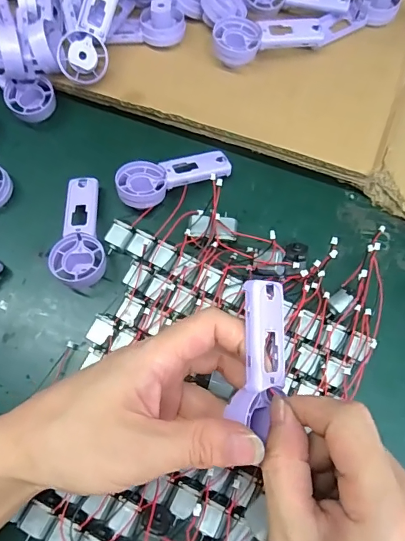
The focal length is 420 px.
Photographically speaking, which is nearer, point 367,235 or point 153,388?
point 153,388

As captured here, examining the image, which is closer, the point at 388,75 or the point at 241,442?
the point at 241,442

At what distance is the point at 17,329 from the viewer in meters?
0.32

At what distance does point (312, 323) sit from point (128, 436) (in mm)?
164

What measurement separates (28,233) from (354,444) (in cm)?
28.7

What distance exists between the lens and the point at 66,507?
0.27 m

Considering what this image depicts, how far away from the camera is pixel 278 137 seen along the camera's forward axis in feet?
1.12

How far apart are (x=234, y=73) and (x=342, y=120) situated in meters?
0.10

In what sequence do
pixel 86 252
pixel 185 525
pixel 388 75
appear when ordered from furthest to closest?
pixel 388 75
pixel 86 252
pixel 185 525

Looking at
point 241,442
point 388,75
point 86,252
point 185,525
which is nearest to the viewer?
point 241,442

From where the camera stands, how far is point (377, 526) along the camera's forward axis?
0.540 ft

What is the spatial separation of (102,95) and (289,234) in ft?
0.65

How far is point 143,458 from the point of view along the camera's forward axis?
0.628 ft

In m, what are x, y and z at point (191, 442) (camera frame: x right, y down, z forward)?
(-0.005, 0.080, 0.197)

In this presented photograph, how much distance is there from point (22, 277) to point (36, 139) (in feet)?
0.41

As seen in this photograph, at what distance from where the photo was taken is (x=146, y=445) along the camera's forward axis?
0.635 ft

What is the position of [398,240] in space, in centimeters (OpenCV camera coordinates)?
(15.9, -2.4, 34.2)

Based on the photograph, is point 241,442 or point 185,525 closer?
point 241,442

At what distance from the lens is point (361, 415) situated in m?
0.18

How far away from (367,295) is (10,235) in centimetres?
28.4

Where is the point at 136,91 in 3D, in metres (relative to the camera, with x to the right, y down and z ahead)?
(-0.055, -0.151, 0.357)

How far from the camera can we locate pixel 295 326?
303 millimetres

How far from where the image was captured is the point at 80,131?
381 mm
